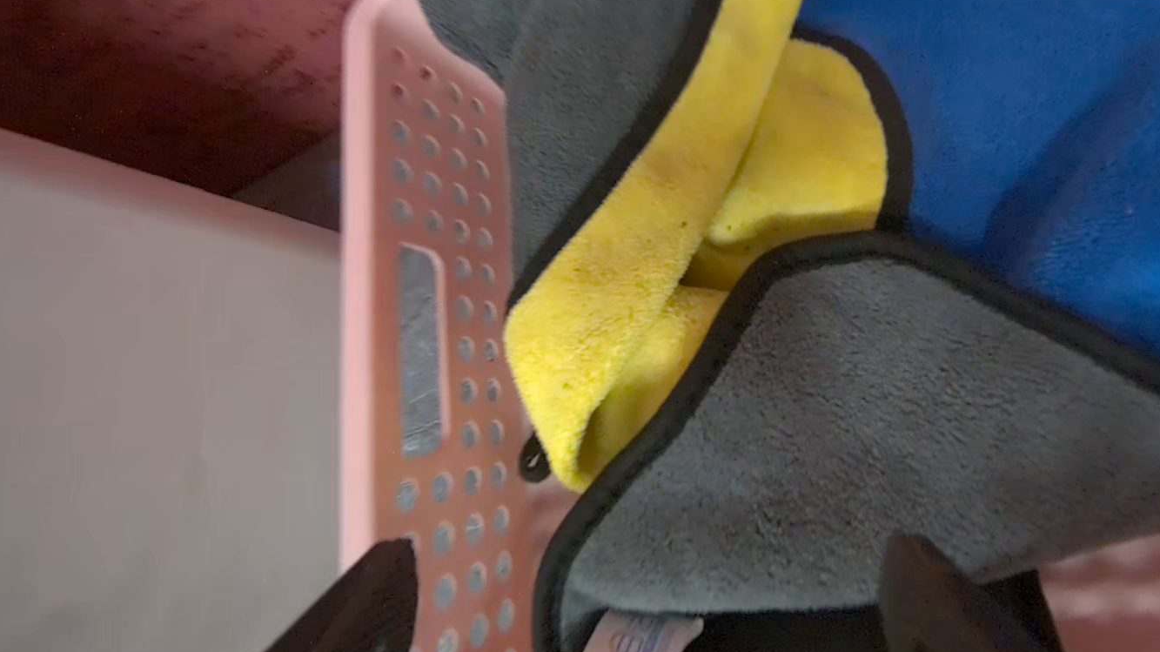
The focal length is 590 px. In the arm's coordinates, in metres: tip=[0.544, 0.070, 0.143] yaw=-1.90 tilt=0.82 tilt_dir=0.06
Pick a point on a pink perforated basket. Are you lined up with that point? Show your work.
Pink perforated basket: pixel (448, 288)
Where the gripper would land if lowered vertically: (752, 516)
Offset right in the picture: about -0.118 m
Offset up in the picture: about 0.072 m
Picture right, in the arm's axes = (cos(yaw), sin(yaw)) = (cos(-1.90), sin(-1.90)) = (-0.323, -0.946)
Picture up, in the arm's axes = (-sin(yaw), cos(yaw)) = (0.946, -0.323)
Move = offset right * picture right + offset up * picture up = -0.118 * (-0.323, -0.946) + 0.072 * (0.946, -0.323) = (0.106, 0.088) m
Goal = tip + move = (0.544, 0.070) + (0.106, 0.088) = (0.650, 0.158) m
Distance to move = sqrt(0.106^2 + 0.088^2) = 0.138 m
Lined up (within 0.02 m)? 0.138 >= 0.02, so no
